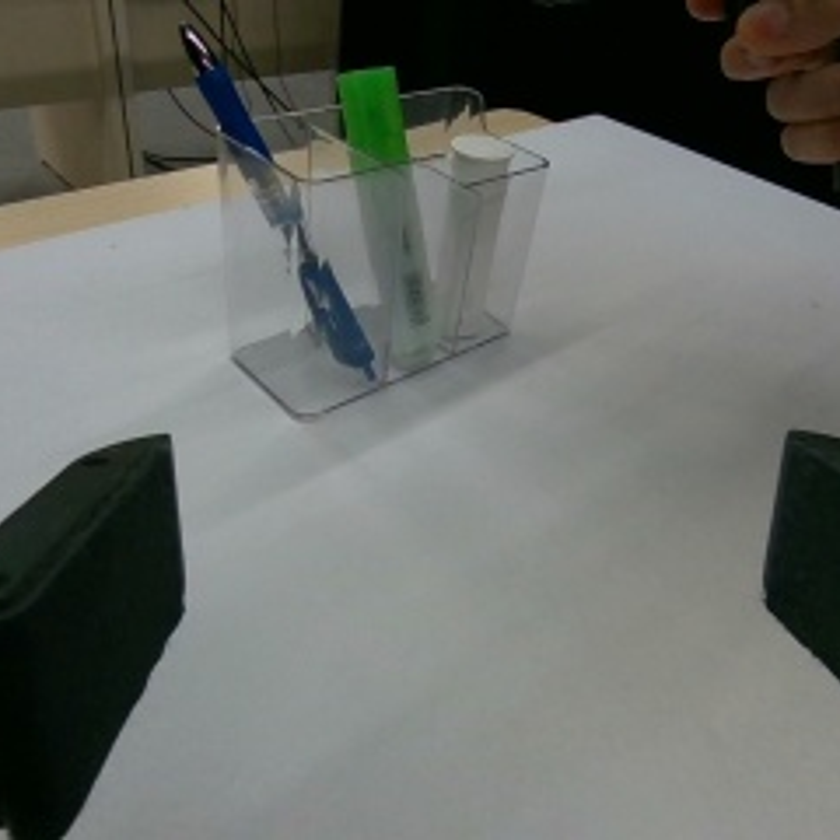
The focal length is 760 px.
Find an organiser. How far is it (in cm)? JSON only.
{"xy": [376, 250], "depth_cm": 28.0}
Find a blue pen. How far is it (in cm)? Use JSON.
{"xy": [337, 323], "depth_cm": 28.9}
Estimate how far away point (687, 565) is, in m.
0.269
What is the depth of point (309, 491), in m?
0.279
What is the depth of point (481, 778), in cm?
20.3
